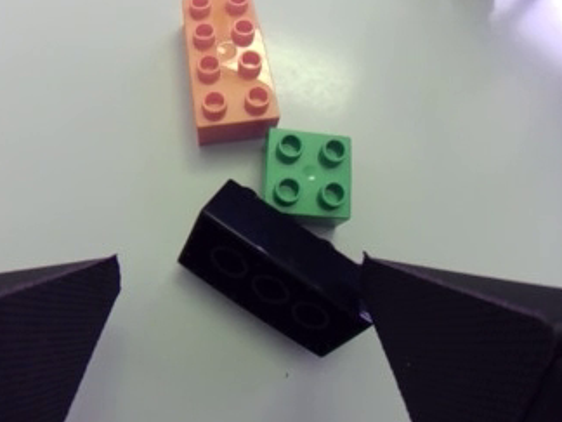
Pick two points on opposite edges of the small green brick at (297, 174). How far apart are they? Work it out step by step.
Physical span: about 3.2 cm
Endpoints: (264, 170), (352, 181)
Span in pixels = sqrt((352 - 264)^2 + (181 - 170)^2) = 89 px
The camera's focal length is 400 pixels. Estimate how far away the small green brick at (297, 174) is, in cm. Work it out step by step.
Depth = focal length * physical span / span in pixels = 400 * 3.2 / 89 = 14.4 cm
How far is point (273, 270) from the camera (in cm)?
11.5
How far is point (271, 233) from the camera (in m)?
0.118
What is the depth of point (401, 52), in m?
0.179
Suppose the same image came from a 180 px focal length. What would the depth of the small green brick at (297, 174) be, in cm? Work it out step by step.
Depth = focal length * physical span / span in pixels = 180 * 3.2 / 89 = 6.5 cm
